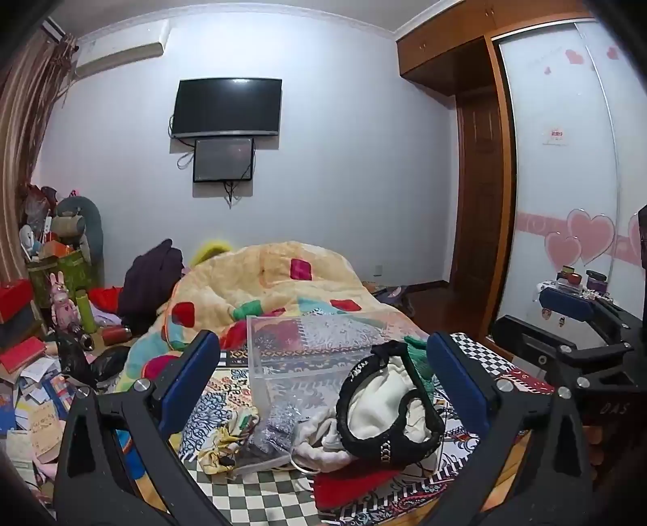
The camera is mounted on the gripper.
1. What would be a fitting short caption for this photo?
Robot grippers in a cluttered bedroom
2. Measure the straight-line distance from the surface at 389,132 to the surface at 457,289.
163.7 centimetres
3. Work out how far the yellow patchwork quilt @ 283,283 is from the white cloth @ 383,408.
69.5 centimetres
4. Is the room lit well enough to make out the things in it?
Yes, the room is evenly and brightly lit, so most things are easy to make out.
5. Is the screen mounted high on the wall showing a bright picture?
No, it's dark
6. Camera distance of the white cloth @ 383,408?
18.2 centimetres
